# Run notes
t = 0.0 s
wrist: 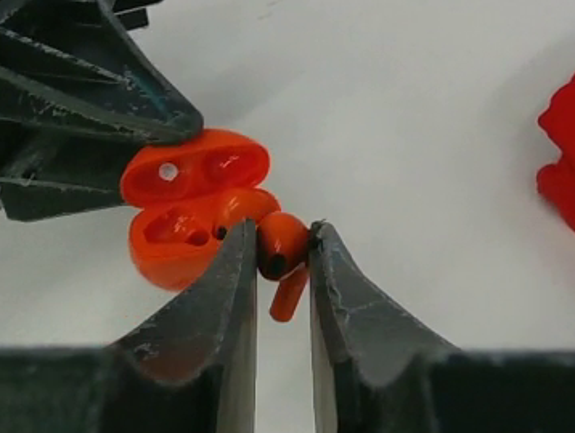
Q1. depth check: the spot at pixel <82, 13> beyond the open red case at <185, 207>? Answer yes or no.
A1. Yes.

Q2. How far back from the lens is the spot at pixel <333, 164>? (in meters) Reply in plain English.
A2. From the viewpoint of this photo, the spot at pixel <333, 164> is 0.389 metres away.

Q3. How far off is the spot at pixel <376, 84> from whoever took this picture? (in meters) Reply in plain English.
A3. From the viewpoint of this photo, the spot at pixel <376, 84> is 0.420 metres away.

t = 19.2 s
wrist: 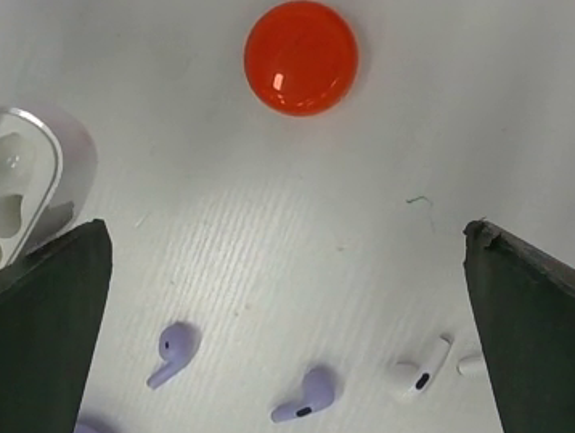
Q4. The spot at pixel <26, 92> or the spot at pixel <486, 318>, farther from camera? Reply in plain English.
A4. From the camera's viewpoint, the farther of the spot at pixel <26, 92> and the spot at pixel <486, 318> is the spot at pixel <26, 92>.

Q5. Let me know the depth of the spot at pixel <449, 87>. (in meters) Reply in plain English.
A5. From where the picture was taken, the spot at pixel <449, 87> is about 0.263 metres away.

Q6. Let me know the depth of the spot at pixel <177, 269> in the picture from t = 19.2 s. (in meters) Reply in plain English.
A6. The spot at pixel <177, 269> in the picture from t = 19.2 s has a depth from the camera of 0.298 metres.

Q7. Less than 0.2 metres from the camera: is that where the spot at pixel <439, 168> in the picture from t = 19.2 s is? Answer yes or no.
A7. No.

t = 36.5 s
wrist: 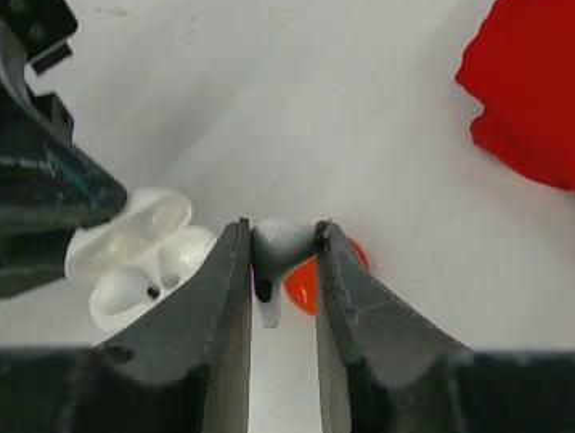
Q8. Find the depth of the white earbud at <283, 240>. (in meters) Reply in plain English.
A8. The estimated depth of the white earbud at <283, 240> from the camera is 0.138 metres.

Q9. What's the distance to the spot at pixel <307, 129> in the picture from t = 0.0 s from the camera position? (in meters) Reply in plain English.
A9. The spot at pixel <307, 129> in the picture from t = 0.0 s lies at roughly 0.401 metres from the camera.

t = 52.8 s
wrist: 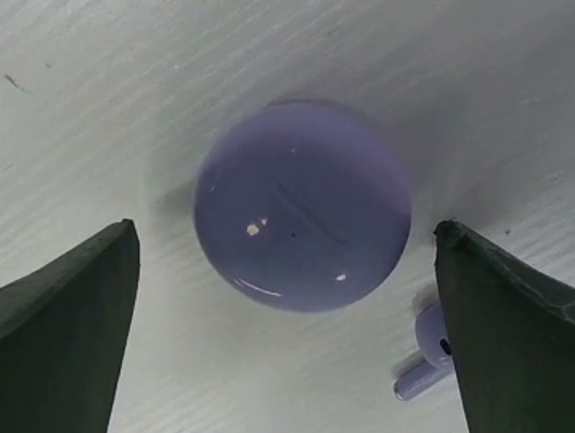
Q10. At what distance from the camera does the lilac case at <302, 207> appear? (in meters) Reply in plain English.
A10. From the lens, the lilac case at <302, 207> is about 0.133 metres away.

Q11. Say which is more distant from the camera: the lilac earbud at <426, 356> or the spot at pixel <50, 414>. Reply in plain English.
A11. Looking at the lilac earbud at <426, 356> and the spot at pixel <50, 414>, the one further back is the lilac earbud at <426, 356>.

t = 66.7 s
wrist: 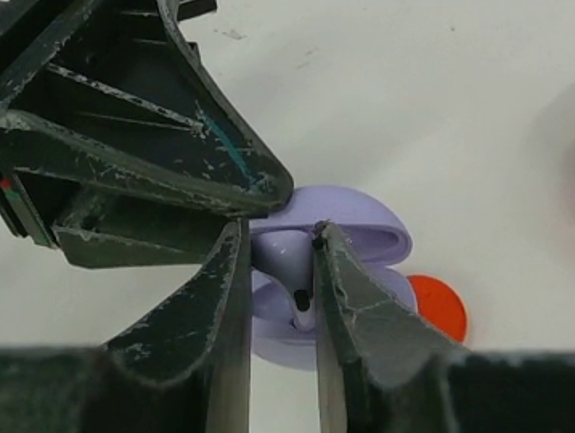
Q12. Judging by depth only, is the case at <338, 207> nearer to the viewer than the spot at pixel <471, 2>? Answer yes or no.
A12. Yes.

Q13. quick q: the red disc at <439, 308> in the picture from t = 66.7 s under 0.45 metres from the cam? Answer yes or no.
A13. Yes.

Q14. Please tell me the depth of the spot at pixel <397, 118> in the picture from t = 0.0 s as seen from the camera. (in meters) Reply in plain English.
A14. The distance from the camera to the spot at pixel <397, 118> in the picture from t = 0.0 s is 0.407 metres.

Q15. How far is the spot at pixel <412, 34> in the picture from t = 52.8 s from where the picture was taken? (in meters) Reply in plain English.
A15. The camera sees the spot at pixel <412, 34> in the picture from t = 52.8 s at a depth of 0.130 metres.

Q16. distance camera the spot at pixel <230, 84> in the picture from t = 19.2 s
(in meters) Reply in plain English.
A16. Relative to the camera, the spot at pixel <230, 84> in the picture from t = 19.2 s sits at a depth of 0.285 metres.

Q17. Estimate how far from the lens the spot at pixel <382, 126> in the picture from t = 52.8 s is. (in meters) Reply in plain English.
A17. The camera sees the spot at pixel <382, 126> in the picture from t = 52.8 s at a depth of 0.140 metres.

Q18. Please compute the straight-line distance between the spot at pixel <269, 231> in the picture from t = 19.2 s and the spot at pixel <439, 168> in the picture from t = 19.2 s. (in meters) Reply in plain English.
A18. Measured in 3D, the distance from the spot at pixel <269, 231> in the picture from t = 19.2 s to the spot at pixel <439, 168> in the picture from t = 19.2 s is 0.080 metres.

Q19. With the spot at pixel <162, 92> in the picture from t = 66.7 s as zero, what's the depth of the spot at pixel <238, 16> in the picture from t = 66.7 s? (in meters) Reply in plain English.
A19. The distance from the camera to the spot at pixel <238, 16> in the picture from t = 66.7 s exceeds that to the spot at pixel <162, 92> in the picture from t = 66.7 s by 0.319 metres.

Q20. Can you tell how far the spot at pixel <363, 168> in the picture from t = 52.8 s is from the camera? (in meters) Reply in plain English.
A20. Looking through the camera, the spot at pixel <363, 168> in the picture from t = 52.8 s is about 0.131 metres away.

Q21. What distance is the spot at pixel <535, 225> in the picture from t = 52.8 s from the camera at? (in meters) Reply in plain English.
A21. The camera sees the spot at pixel <535, 225> in the picture from t = 52.8 s at a depth of 0.146 metres.

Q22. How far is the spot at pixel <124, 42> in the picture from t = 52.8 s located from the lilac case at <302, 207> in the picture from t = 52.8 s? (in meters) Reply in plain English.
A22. The straight-line distance between the spot at pixel <124, 42> in the picture from t = 52.8 s and the lilac case at <302, 207> in the picture from t = 52.8 s is 0.055 metres.

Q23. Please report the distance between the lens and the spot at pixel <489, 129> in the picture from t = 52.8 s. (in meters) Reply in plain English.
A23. The range from the camera to the spot at pixel <489, 129> in the picture from t = 52.8 s is 0.137 metres.

